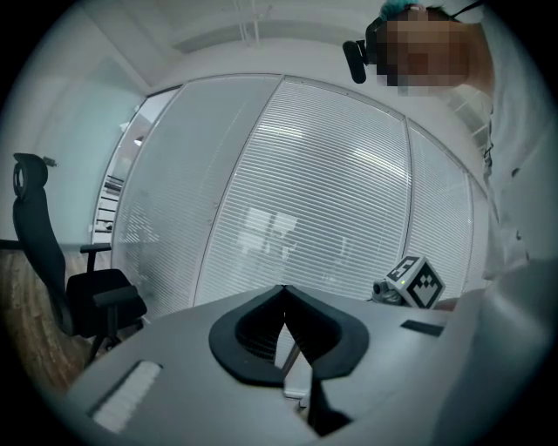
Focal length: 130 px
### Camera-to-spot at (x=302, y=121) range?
about 73.3 centimetres

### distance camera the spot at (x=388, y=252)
about 62.8 centimetres

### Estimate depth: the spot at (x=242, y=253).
about 67.3 centimetres

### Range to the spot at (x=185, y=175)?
about 73.2 centimetres

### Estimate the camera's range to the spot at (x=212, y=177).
about 71.6 centimetres

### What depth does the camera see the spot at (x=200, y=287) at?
about 66.2 centimetres

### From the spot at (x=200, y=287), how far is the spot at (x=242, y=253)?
about 35.2 centimetres

